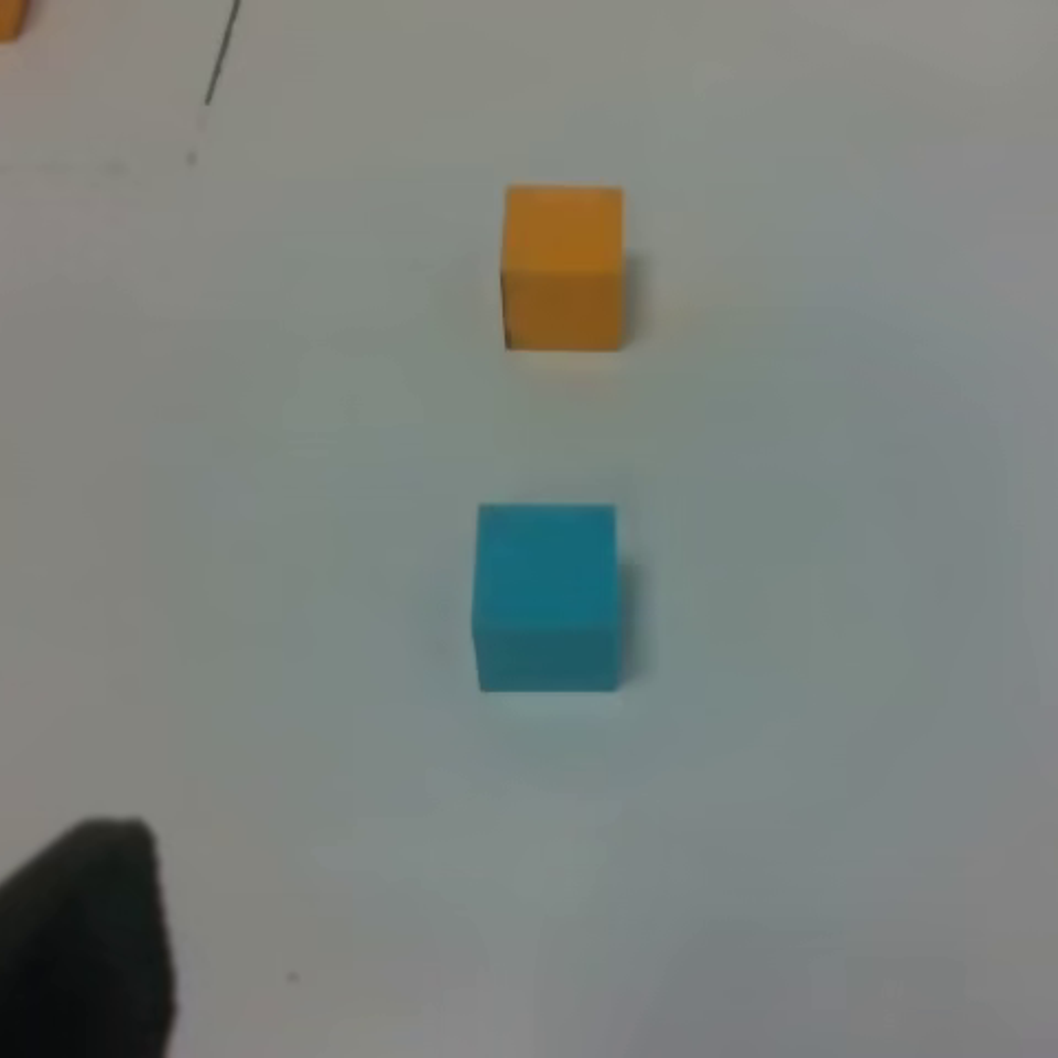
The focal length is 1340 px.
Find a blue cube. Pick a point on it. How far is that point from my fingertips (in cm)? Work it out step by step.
Where the fingertips would meet: at (596, 865), depth ~ 12.0 cm
Blue cube: at (547, 598), depth ~ 37.5 cm
Forward = object depth - fingertip depth = 37.5 - 12.0 = 25.5 cm
Right of the fingertips ~ -0.8 cm
Down from the fingertips ~ -1.1 cm
Distance = sqrt(forward**2 + right**2 + down**2) = sqrt(25.5**2 + (-0.8)**2 + (-1.1)**2) = 25.5 cm
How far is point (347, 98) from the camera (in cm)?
57.2
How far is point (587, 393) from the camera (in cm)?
47.7
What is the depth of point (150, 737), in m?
0.397
